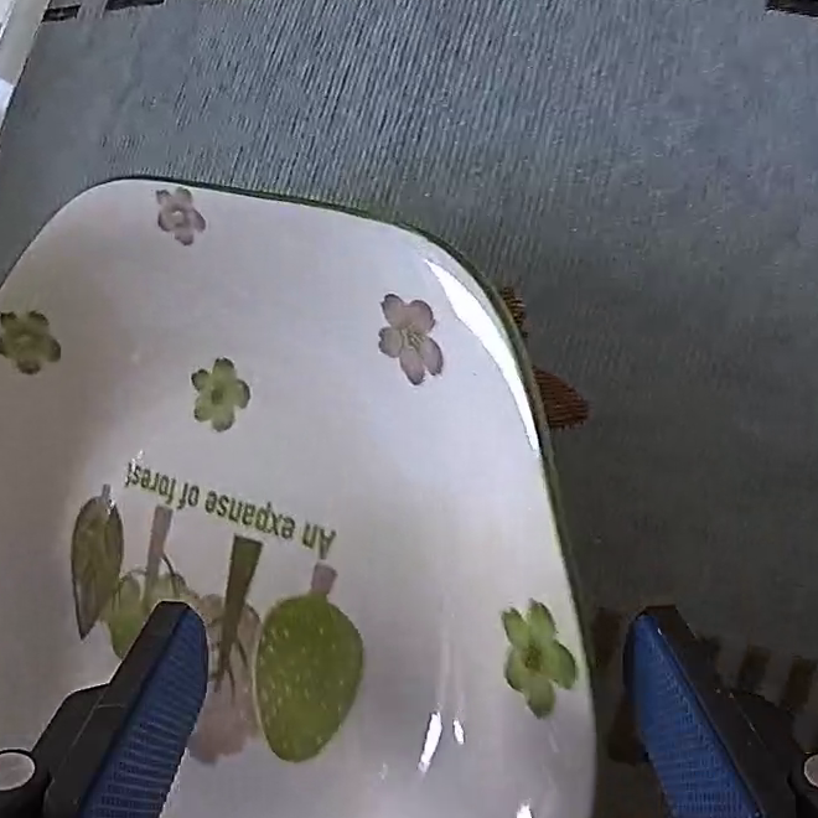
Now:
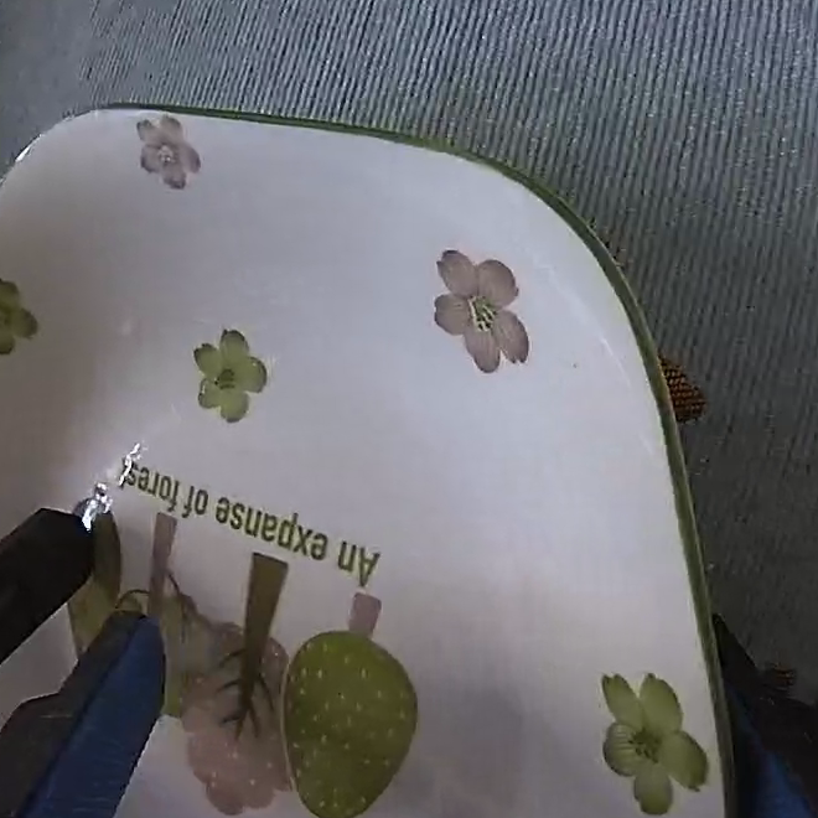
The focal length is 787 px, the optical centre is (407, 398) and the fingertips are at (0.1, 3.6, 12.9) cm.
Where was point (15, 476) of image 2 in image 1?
[33, 477]
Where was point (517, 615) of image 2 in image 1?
[439, 574]
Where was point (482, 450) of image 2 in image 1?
[412, 445]
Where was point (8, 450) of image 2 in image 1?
[28, 455]
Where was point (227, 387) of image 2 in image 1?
[217, 403]
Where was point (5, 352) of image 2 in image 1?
[32, 372]
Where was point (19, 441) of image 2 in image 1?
[38, 448]
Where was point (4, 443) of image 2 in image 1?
[25, 448]
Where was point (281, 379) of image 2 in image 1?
[261, 396]
